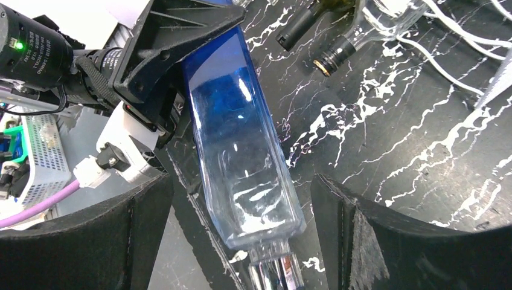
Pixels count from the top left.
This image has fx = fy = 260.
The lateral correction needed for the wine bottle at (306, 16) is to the right.
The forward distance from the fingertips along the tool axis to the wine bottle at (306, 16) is 28.6 centimetres.
